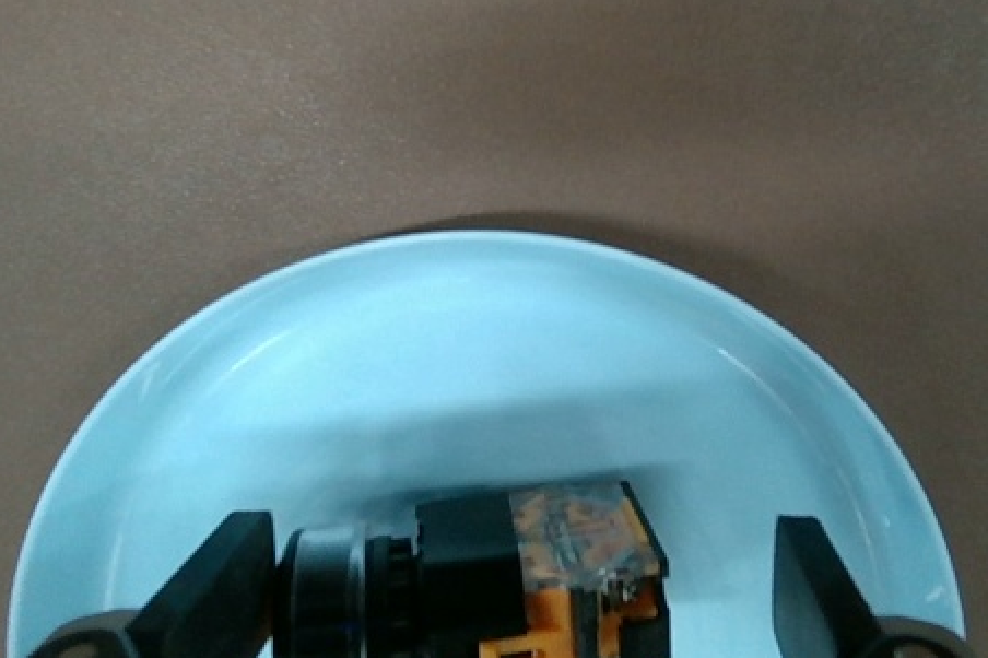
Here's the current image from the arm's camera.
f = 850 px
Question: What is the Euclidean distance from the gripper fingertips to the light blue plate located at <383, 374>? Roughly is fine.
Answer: 45 mm away.

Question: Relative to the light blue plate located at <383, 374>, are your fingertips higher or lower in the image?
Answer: In the image, the fingertips appear lower than the light blue plate located at <383, 374>.

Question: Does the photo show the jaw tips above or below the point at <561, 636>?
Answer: In the photo, the jaw tips are above the point at <561, 636>.

